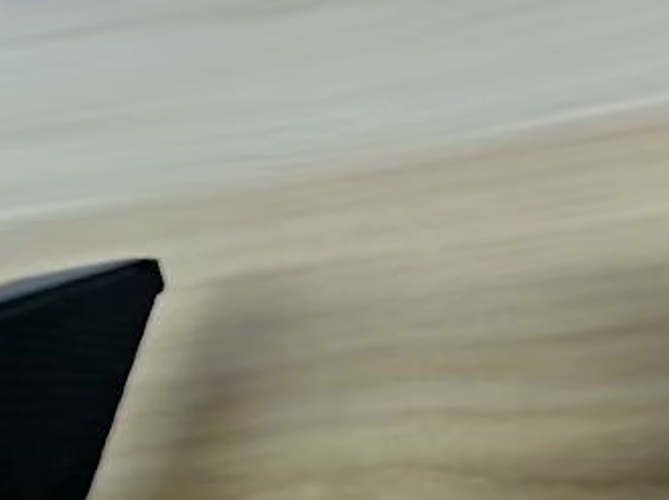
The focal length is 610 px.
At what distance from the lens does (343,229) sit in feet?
0.410

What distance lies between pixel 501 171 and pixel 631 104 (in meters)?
0.037

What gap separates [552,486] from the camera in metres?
0.088

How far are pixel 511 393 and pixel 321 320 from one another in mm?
36

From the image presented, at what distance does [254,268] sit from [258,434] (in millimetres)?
33

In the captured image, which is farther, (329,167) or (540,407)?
(329,167)

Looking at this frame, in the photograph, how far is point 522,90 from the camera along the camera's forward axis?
14.3 cm

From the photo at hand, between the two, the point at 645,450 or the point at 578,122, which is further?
the point at 578,122

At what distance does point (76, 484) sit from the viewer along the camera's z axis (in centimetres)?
8.0

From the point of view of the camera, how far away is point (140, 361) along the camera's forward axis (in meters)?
0.114

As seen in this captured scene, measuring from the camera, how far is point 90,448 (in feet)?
0.270

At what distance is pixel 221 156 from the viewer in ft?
0.472

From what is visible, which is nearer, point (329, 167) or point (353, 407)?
point (353, 407)

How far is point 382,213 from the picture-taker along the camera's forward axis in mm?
126

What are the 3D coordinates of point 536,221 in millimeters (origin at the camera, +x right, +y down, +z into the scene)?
(40, -6, 117)

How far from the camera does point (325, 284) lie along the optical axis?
117 mm

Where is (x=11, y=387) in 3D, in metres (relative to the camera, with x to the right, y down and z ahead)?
(-0.034, 0.015, 0.071)

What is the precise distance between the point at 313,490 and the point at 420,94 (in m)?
0.094

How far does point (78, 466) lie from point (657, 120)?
127 millimetres

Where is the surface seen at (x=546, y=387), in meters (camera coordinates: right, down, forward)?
(0.034, 0.022, 0.098)
